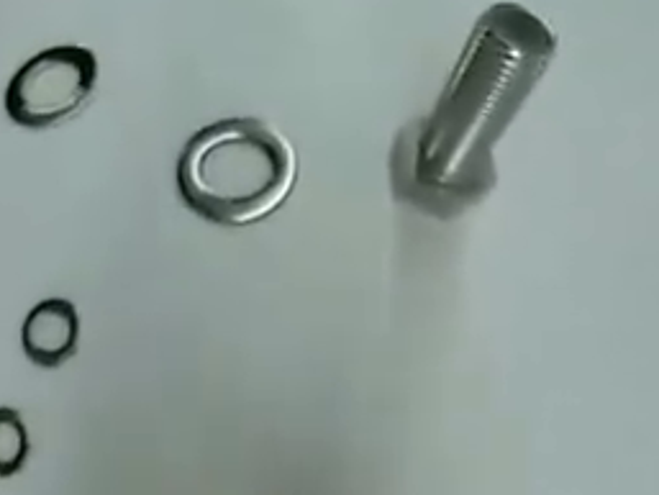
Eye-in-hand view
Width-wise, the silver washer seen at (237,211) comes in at 3 cm.
